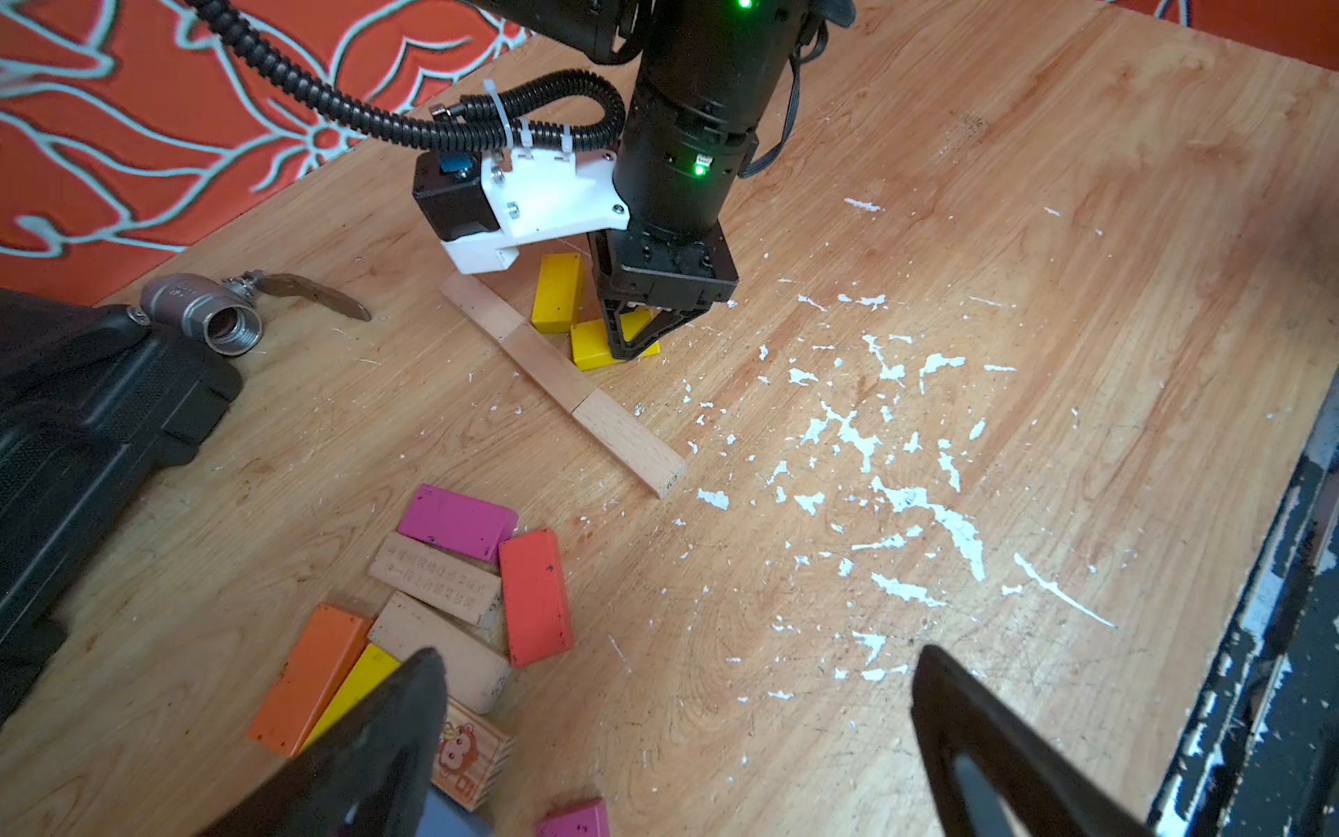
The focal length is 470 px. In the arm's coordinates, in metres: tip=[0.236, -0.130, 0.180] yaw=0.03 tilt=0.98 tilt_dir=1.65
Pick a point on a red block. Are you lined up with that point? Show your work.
Red block: pixel (535, 595)
Going straight down, the gripper lands at: (706, 677)
Error right in the image ≈ -0.089 m
Error up in the image ≈ 0.037 m
Image right, in the arm's axes = (cos(yaw), sin(yaw)) = (cos(0.03), sin(0.03)) = (1.000, 0.030)
Image up, in the arm's axes = (-sin(yaw), cos(yaw)) = (-0.030, 1.000)
Move = error right × image right + error up × image up = -0.089 × (1.000, 0.030) + 0.037 × (-0.030, 1.000) = (-0.090, 0.034) m
Goal = tip + move = (0.236, -0.130) + (-0.090, 0.034) = (0.146, -0.096) m
Length of the move = √((-0.090)² + 0.034²) = 0.096 m
Lined up (within 0.02 m)? 0.096 ≥ 0.02, so no
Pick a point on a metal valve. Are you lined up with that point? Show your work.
Metal valve: pixel (210, 318)
Going straight down, the gripper lands at: (706, 677)
Error right in the image ≈ -0.331 m
Error up in the image ≈ 0.204 m
Image right, in the arm's axes = (cos(yaw), sin(yaw)) = (cos(0.03), sin(0.03)) = (1.000, 0.030)
Image up, in the arm's axes = (-sin(yaw), cos(yaw)) = (-0.030, 1.000)
Move = error right × image right + error up × image up = -0.331 × (1.000, 0.030) + 0.204 × (-0.030, 1.000) = (-0.337, 0.194) m
Goal = tip + move = (0.236, -0.130) + (-0.337, 0.194) = (-0.101, 0.064) m
Length of the move = √((-0.337)² + 0.194²) = 0.389 m
Lined up (within 0.02 m)? 0.389 ≥ 0.02, so no
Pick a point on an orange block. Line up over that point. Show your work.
Orange block: pixel (308, 678)
Going straight down, the gripper lands at: (706, 677)
Error right in the image ≈ -0.204 m
Error up in the image ≈ 0.001 m
Image right, in the arm's axes = (cos(yaw), sin(yaw)) = (cos(0.03), sin(0.03)) = (1.000, 0.030)
Image up, in the arm's axes = (-sin(yaw), cos(yaw)) = (-0.030, 1.000)
Move = error right × image right + error up × image up = -0.204 × (1.000, 0.030) + 0.001 × (-0.030, 1.000) = (-0.204, -0.005) m
Goal = tip + move = (0.236, -0.130) + (-0.204, -0.005) = (0.032, -0.135) m
Length of the move = √((-0.204)² + (-0.005)²) = 0.204 m
Lined up before the move (within 0.02 m)? 0.204 ≥ 0.02, so no
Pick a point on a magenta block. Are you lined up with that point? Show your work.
Magenta block: pixel (457, 521)
Going straight down, the gripper lands at: (706, 677)
Error right in the image ≈ -0.141 m
Error up in the image ≈ 0.075 m
Image right, in the arm's axes = (cos(yaw), sin(yaw)) = (cos(0.03), sin(0.03)) = (1.000, 0.030)
Image up, in the arm's axes = (-sin(yaw), cos(yaw)) = (-0.030, 1.000)
Move = error right × image right + error up × image up = -0.141 × (1.000, 0.030) + 0.075 × (-0.030, 1.000) = (-0.143, 0.071) m
Goal = tip + move = (0.236, -0.130) + (-0.143, 0.071) = (0.093, -0.059) m
Length of the move = √((-0.143)² + 0.071²) = 0.160 m
Lined up (within 0.02 m)? 0.160 ≥ 0.02, so no
